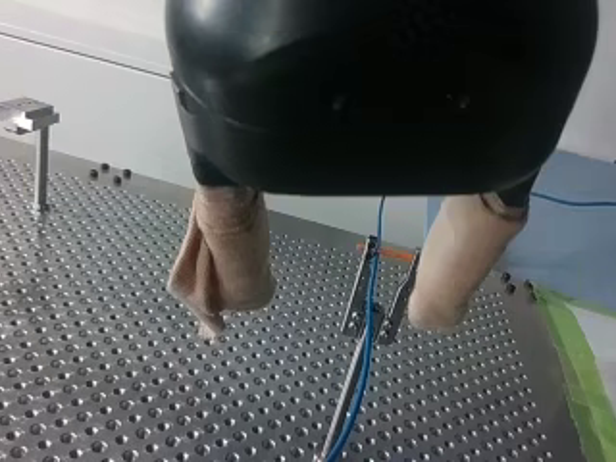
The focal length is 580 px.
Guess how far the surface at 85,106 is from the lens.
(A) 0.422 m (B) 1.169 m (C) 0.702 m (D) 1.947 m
(B) 1.169 m
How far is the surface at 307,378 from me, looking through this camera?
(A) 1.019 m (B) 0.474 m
(B) 0.474 m
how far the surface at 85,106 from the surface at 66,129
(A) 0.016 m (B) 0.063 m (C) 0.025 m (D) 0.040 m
(B) 0.063 m
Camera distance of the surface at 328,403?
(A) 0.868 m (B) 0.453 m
(B) 0.453 m
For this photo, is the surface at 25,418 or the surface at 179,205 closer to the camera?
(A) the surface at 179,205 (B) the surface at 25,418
(B) the surface at 25,418
